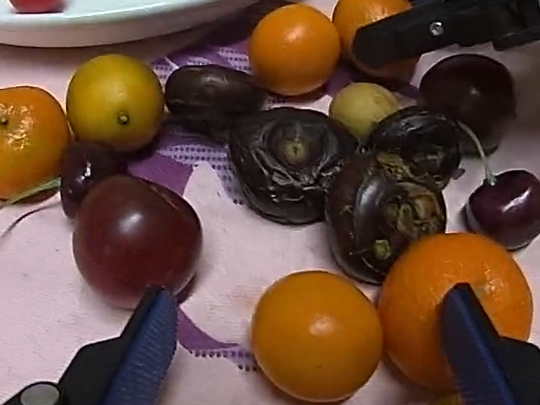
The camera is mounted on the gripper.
sensor-to-small orange fruit at x=316, y=329 distance:
12.5 centimeters
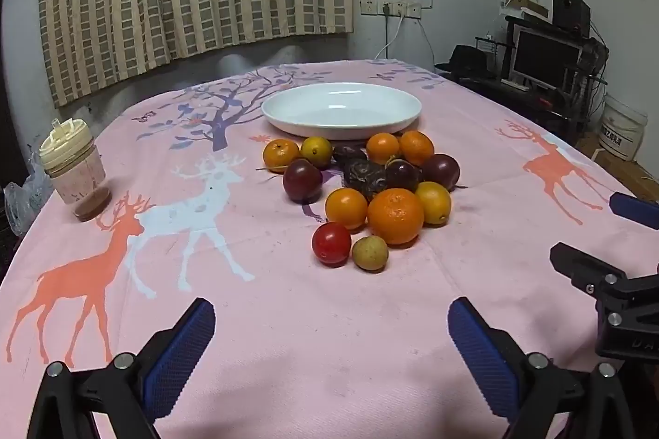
sensor-to-white plate at x=331, y=110 distance:
47.4 centimeters
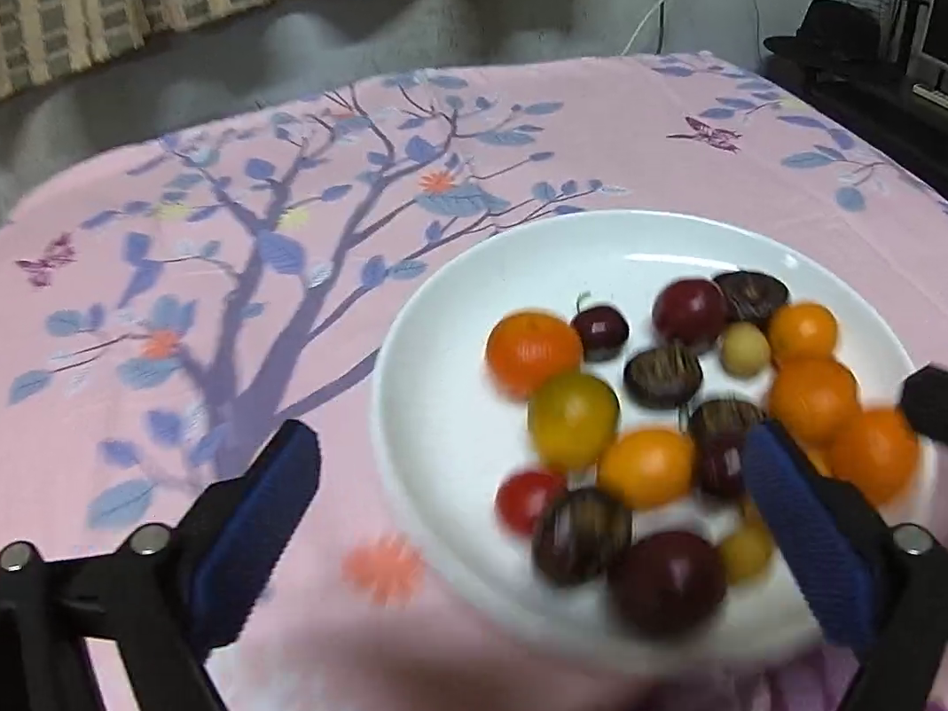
sensor-to-white plate at x=447, y=436 distance:
22.8 centimeters
